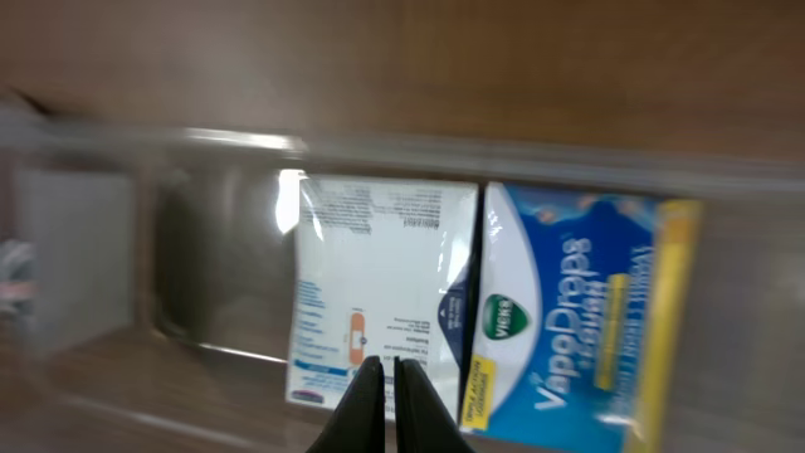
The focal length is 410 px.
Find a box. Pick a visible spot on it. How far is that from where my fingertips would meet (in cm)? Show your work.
Where the fingertips would meet: pixel (398, 375), depth: about 9.5 cm
Box: pixel (569, 383), depth: about 16.8 cm
Forward = object depth - fingertip depth = 16.8 - 9.5 = 7.3 cm
Right of the fingertips: about 7.1 cm
Down from the fingertips: about 3.1 cm
Straight-line distance = sqrt(forward^2 + right^2 + down^2) = sqrt(7.3^2 + 7.1^2 + 3.1^2) = 10.6 cm
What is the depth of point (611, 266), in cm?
16.3
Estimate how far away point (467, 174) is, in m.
0.209
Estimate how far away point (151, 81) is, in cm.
24.4
